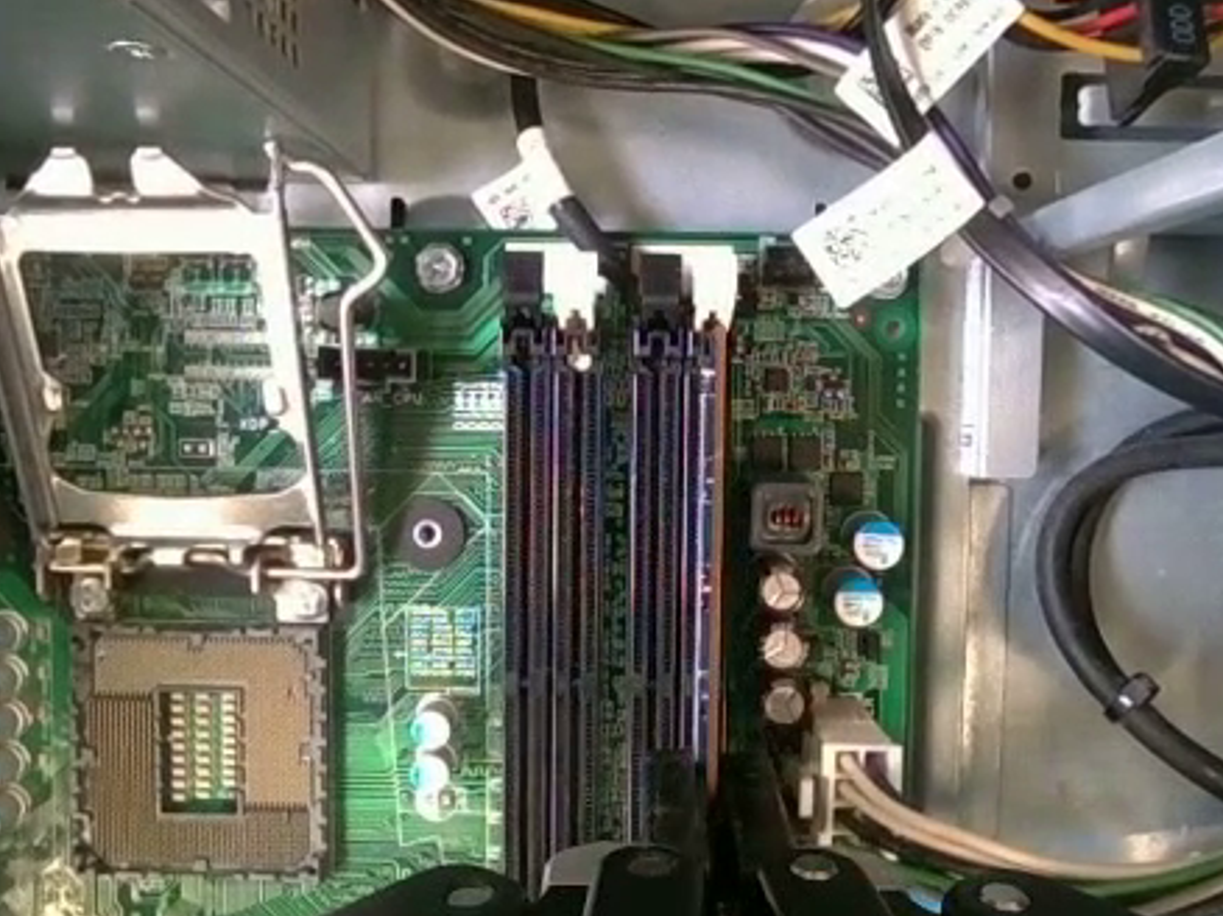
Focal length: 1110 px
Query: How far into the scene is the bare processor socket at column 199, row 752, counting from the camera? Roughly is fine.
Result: About 18 cm
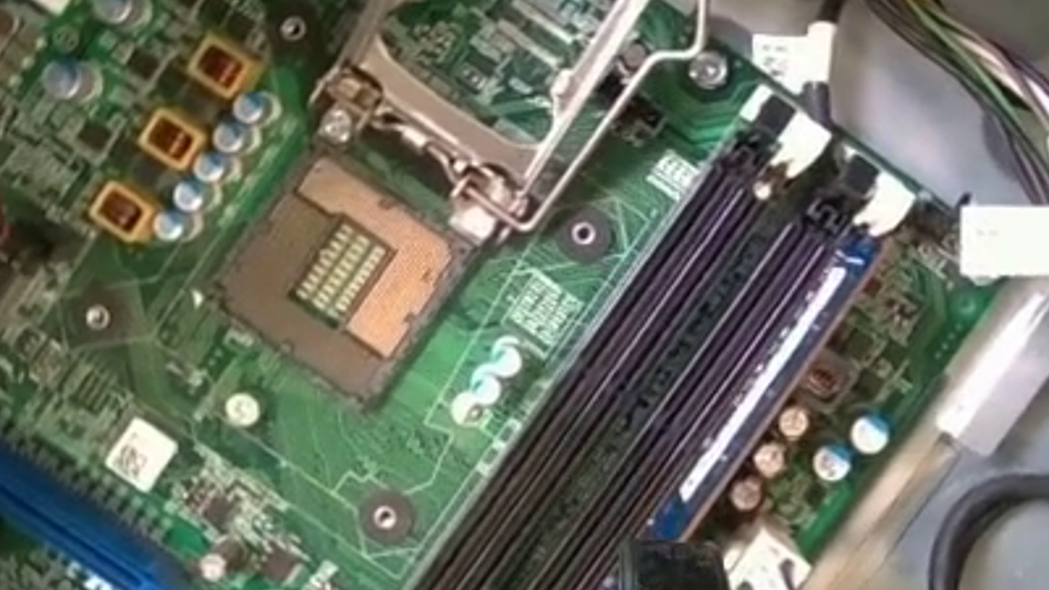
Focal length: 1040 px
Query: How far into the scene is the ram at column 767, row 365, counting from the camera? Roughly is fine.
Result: About 21 cm
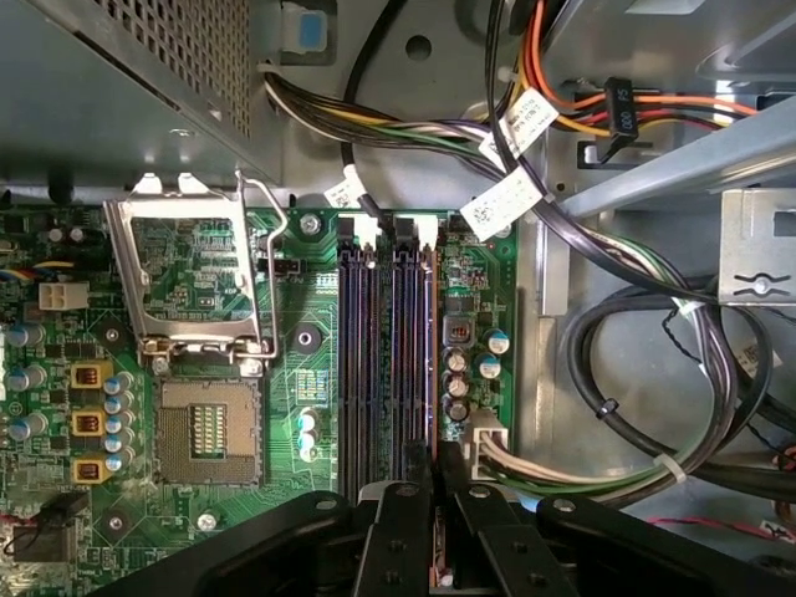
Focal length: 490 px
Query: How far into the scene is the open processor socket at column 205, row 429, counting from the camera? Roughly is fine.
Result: About 19 cm
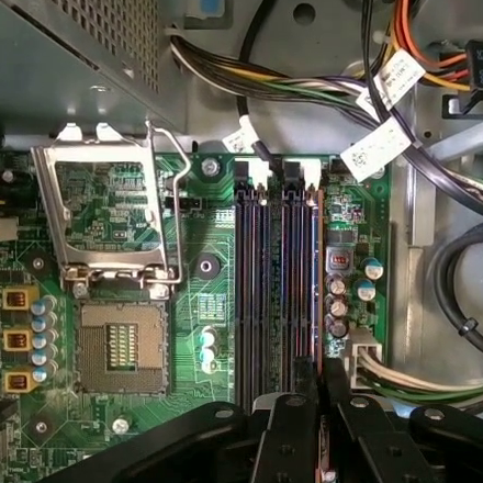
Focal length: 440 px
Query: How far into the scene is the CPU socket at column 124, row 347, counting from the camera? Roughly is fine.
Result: About 19 cm
